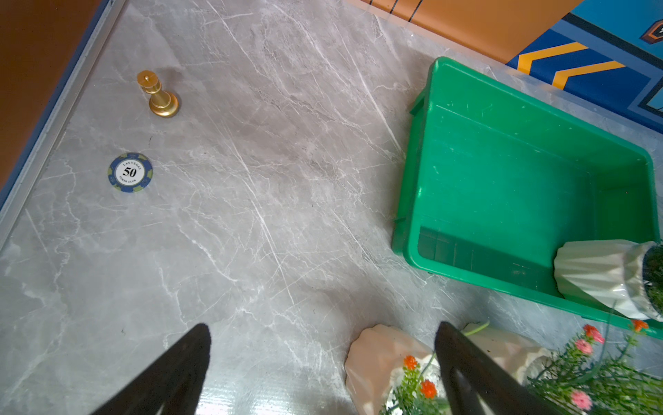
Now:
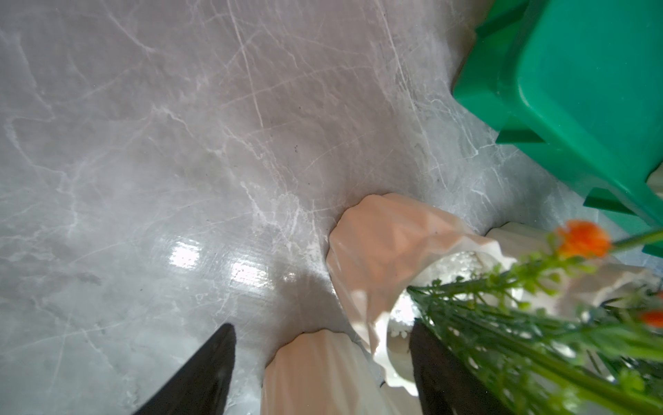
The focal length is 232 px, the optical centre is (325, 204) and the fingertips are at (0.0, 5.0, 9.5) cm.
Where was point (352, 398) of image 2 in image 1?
out of view
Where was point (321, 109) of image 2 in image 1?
[324, 284]
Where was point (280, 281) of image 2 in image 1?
[317, 410]
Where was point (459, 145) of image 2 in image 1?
[412, 281]
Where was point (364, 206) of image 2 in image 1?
[361, 339]
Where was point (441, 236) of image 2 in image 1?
[402, 357]
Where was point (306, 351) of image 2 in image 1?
out of view
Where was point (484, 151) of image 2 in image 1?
[430, 281]
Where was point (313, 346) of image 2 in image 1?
out of view
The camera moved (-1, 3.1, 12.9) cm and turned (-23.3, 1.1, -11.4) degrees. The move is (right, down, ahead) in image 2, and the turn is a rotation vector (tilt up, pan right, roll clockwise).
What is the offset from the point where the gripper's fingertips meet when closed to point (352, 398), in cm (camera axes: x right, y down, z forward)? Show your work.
Match in image 1: out of view, so can't triangulate
Depth ≈ 14.5 cm
Right of the camera ≈ 1.7 cm
Down from the camera ≈ 11.4 cm
From the fingertips = (right, down, depth) − fingertips = (1.7, 11.4, 14.5) − (0.0, 5.0, 9.5) = (1.7, 6.4, 5.0) cm
Between the fingers? no
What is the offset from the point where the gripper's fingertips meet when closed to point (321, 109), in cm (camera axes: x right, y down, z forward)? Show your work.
Match in image 1: (324, 284)
Lens distortion: small, but non-square pixels can throw off triangulation
Depth ≈ 15.4 cm
Right of the camera ≈ -0.2 cm
Down from the camera ≈ -5.9 cm
From the fingertips = (right, down, depth) − fingertips = (-0.2, -5.9, 15.4) − (0.0, 5.0, 9.5) = (-0.2, -10.9, 5.9) cm
Between the fingers? no
